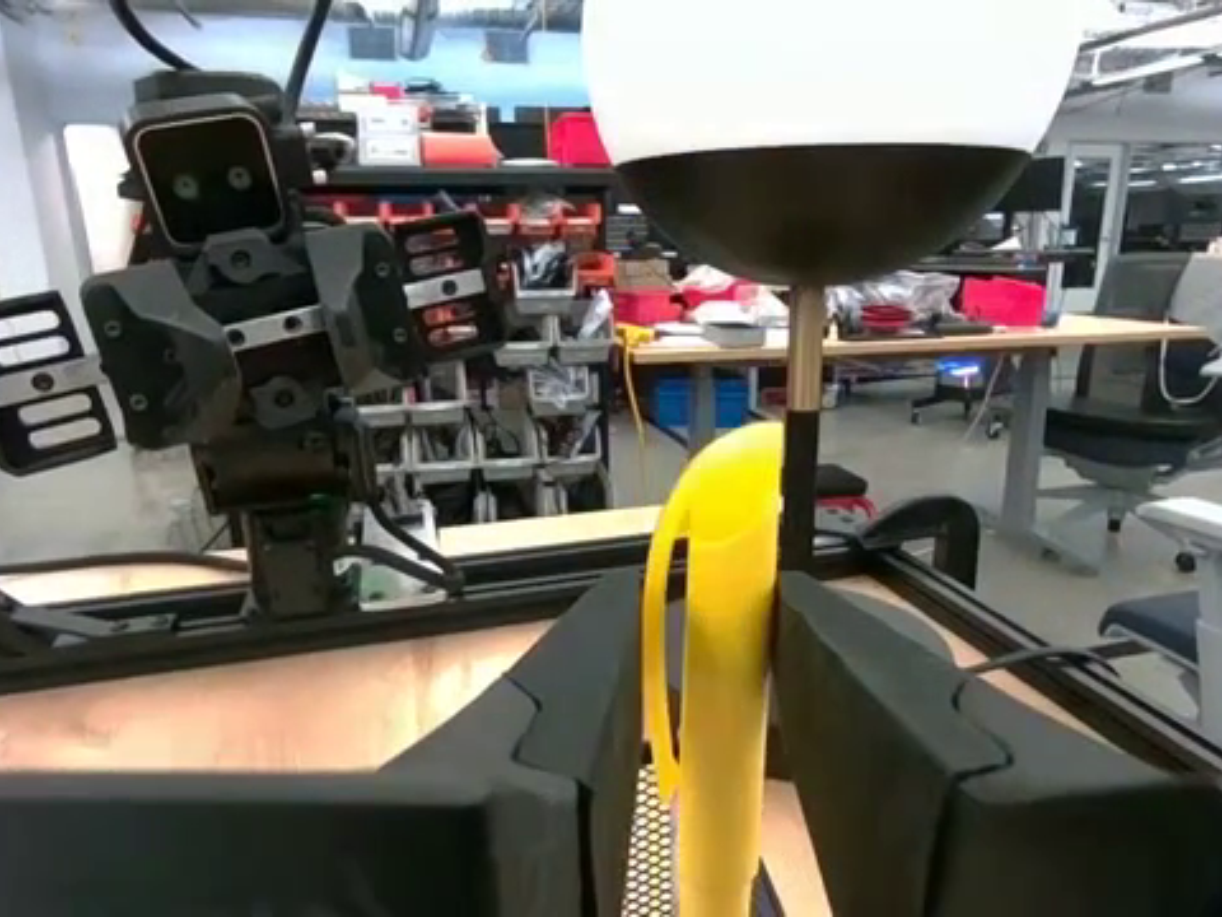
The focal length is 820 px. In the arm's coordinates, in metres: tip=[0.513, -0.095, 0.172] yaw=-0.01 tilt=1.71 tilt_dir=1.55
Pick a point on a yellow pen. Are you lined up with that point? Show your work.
Yellow pen: at (714, 625)
Going straight down, the gripper lands at: (702, 599)
Offset right in the picture: about 0.001 m
Offset up in the picture: about -0.001 m
Picture right, in the arm's axes = (cos(yaw), sin(yaw)) = (cos(-0.01), sin(-0.01)) = (1.000, -0.010)
Picture up, in the arm's axes = (-sin(yaw), cos(yaw)) = (0.010, 1.000)
Move = offset right * picture right + offset up * picture up = 0.001 * (1.000, -0.010) + (-0.001) * (0.010, 1.000) = (0.001, -0.001) m
Target = tip + move = (0.513, -0.095) + (0.001, -0.001) = (0.514, -0.096) m
Distance to move = sqrt(0.001^2 + (-0.001)^2) = 0.001 m
Lined up (within 0.02 m)? 0.001 < 0.02, so yes
